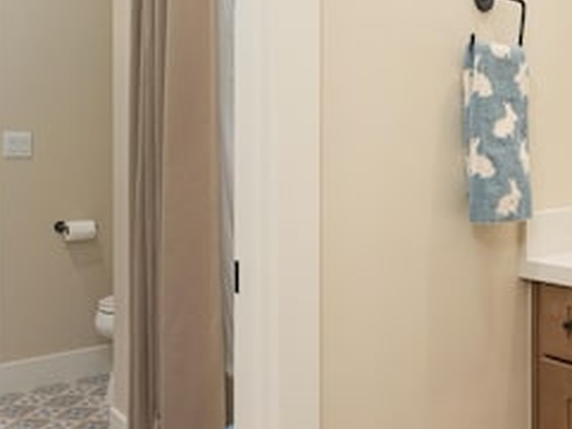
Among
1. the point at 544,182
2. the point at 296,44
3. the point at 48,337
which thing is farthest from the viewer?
the point at 48,337

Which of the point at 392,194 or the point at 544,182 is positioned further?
the point at 544,182

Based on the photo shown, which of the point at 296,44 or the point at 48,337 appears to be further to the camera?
the point at 48,337

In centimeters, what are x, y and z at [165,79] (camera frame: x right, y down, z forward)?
(-36, -42, 224)

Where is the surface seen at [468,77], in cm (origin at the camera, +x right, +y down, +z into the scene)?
(37, -28, 136)

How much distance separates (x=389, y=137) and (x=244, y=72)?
0.97ft

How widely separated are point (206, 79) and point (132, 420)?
1.18 metres

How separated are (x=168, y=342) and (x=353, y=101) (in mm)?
1270

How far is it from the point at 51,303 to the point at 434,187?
264 centimetres

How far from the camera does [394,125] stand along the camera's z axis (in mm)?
1312

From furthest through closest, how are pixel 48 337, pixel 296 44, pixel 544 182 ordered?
pixel 48 337 → pixel 544 182 → pixel 296 44

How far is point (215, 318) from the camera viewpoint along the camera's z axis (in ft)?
7.41

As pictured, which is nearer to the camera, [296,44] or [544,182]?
[296,44]

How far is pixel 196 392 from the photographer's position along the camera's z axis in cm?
229

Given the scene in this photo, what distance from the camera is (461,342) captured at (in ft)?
4.72

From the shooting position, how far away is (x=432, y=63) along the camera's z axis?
4.41 ft

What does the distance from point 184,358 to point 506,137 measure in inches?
51.5

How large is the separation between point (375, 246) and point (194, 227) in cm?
102

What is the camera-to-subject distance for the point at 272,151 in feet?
3.88

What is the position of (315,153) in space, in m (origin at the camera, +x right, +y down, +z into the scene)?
(0.06, -0.11, 1.21)

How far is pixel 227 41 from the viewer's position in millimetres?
2226

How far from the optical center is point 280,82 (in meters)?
1.17

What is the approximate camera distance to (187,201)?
2236 mm
